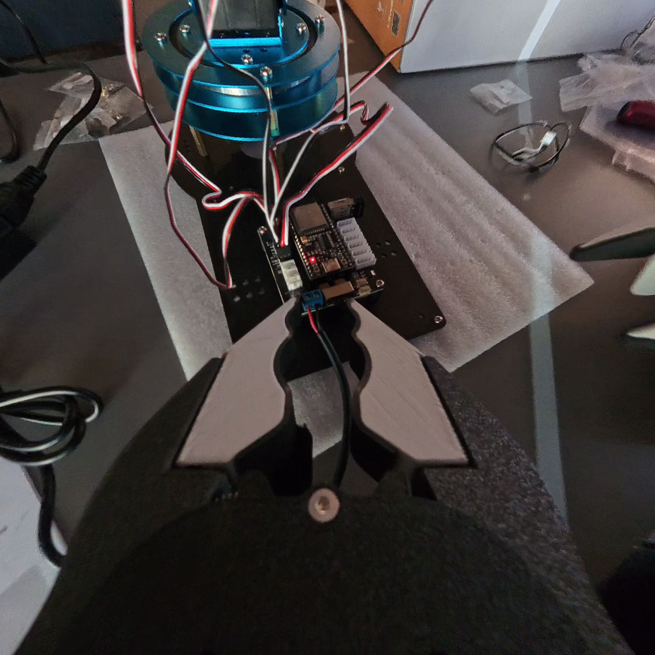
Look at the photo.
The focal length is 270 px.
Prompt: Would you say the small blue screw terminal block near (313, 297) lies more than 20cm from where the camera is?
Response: no

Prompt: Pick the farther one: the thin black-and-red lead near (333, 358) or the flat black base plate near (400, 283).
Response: flat black base plate

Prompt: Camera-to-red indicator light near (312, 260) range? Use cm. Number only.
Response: 15.4

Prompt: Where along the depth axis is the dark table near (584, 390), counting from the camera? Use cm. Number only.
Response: 17.5

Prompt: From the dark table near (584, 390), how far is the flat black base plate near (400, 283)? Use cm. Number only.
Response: 13.4

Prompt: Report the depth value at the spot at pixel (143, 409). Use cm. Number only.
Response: 15.7

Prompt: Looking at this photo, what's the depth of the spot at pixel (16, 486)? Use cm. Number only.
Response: 13.9

